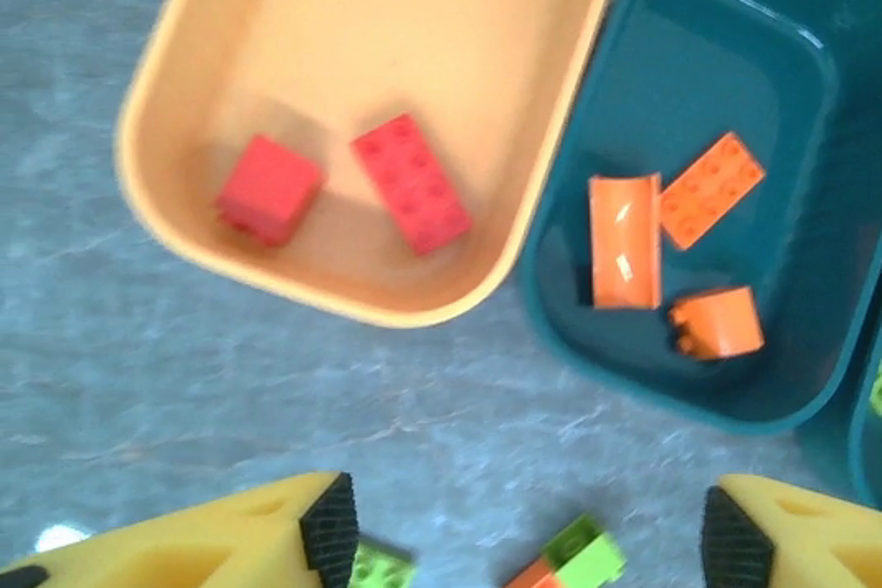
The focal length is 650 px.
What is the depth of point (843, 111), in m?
0.371
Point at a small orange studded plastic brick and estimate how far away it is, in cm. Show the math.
Location: (724, 172)
Edge pixels: (687, 169), (727, 212)
Apparent span = √((727 - 687)² + (212 - 169)²) = 59 px
Actual span ≈ 3.3 cm
Depth = focal length · actual span / apparent span = 650 · 3.3 / 59 = 36.4 cm
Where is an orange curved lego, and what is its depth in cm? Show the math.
Location: (625, 203)
Edge pixels: (625, 179), (625, 308)
Apparent span = 308 - 179 = 129 px
Actual span ≈ 6.5 cm
Depth = focal length · actual span / apparent span = 650 · 6.5 / 129 = 32.8 cm
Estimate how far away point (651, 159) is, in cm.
35.5
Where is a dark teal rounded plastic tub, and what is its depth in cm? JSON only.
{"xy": [757, 23], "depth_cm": 37.0}
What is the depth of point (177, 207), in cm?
26.9
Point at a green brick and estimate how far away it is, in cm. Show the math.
Location: (585, 559)
Edge pixels: (560, 580), (610, 537)
Apparent span = √((610 - 560)² + (580 - 537)²) = 66 px
Actual span ≈ 3.1 cm
Depth = focal length · actual span / apparent span = 650 · 3.1 / 66 = 30.5 cm
